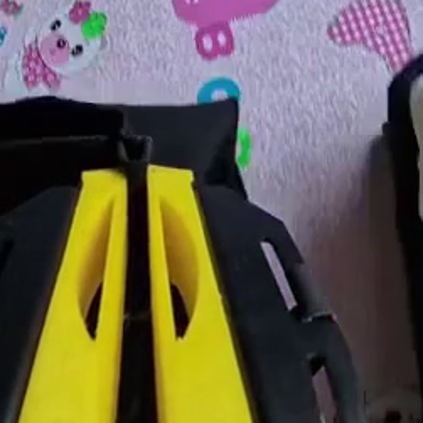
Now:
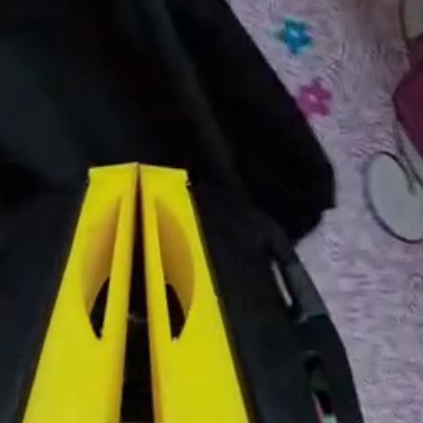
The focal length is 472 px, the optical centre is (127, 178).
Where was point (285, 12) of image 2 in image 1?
hidden
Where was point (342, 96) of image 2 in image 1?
out of view
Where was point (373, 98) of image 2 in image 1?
out of view
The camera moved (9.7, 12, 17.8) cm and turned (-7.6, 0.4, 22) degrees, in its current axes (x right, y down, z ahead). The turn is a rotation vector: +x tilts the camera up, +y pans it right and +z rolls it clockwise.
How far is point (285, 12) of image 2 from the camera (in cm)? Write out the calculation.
Match in image 1: hidden, so can't triangulate
Estimated depth: about 18.0 cm
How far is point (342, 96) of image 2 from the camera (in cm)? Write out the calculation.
Match in image 1: out of view, so can't triangulate
Estimated depth: about 17.2 cm
